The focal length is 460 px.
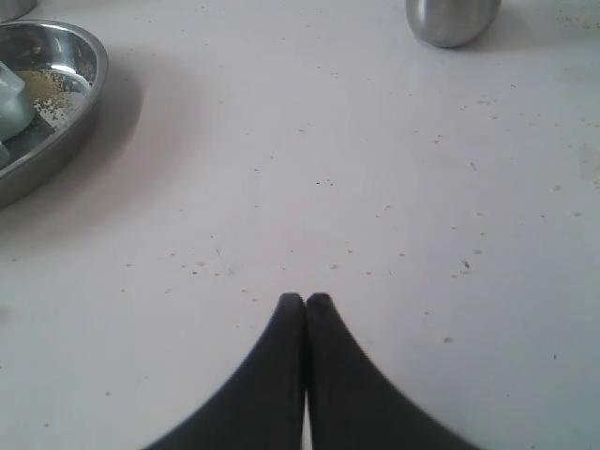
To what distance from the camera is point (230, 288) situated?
10.26 inches

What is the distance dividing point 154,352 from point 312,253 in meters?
0.100

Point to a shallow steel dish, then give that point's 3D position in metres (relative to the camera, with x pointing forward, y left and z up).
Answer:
[42, 104], at (0.401, 0.220, 0.086)

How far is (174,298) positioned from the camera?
260 millimetres

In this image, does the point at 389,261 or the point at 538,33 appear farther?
the point at 538,33

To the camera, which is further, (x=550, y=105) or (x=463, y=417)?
(x=550, y=105)

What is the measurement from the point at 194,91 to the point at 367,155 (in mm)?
165

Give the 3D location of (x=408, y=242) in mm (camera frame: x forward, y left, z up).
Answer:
(270, -64, -22)

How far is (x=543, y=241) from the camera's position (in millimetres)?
264

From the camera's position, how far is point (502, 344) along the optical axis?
22.6 cm

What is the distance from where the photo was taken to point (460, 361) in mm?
223

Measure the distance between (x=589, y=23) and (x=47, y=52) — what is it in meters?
0.486

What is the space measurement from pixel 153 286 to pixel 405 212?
6.17 inches

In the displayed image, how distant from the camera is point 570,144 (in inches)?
12.31

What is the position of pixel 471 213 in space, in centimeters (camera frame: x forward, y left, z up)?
(28.1, -10.5, -0.6)

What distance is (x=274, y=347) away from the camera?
0.088 metres

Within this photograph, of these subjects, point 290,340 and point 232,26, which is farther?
point 232,26

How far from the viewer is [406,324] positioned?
237mm
